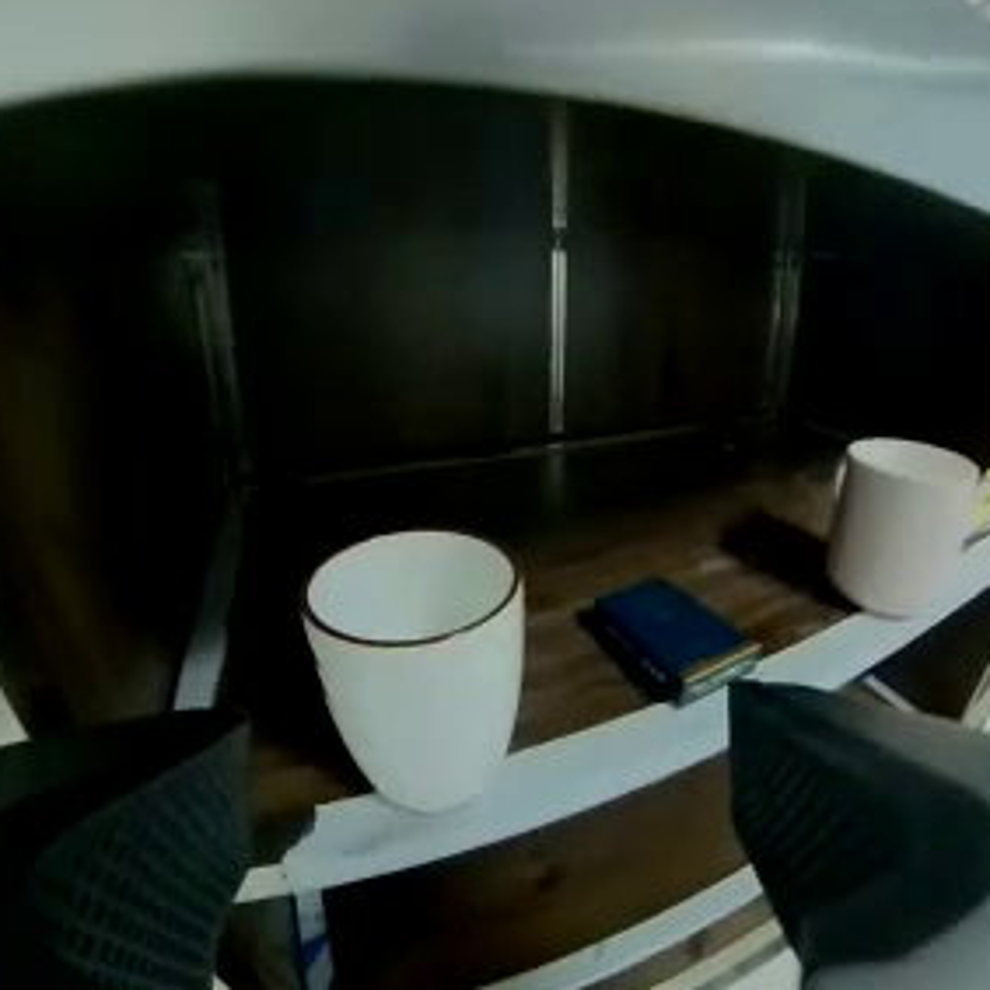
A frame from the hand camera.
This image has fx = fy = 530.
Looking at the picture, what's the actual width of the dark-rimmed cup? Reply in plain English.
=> 7.1 cm wide.
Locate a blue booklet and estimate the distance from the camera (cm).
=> [680, 631], 26.2 cm
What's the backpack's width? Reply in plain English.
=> The camera can't see the backpack from here.
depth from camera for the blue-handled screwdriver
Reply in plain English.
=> I can't answer that: there isn't a blue-handled screwdriver in the photo.
